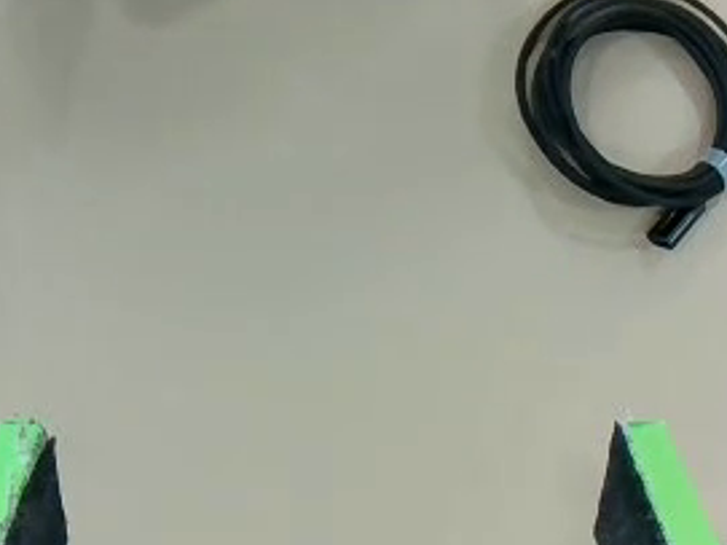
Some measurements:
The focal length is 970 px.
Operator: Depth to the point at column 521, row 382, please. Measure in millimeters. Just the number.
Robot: 467
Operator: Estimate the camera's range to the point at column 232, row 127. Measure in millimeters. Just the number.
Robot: 479
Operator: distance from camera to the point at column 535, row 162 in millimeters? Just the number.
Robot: 485
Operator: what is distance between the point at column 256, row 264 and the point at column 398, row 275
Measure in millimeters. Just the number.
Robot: 69
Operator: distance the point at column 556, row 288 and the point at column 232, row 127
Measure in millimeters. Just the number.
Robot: 180
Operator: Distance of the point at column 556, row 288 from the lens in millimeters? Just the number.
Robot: 475
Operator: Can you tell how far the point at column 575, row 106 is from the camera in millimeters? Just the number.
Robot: 491
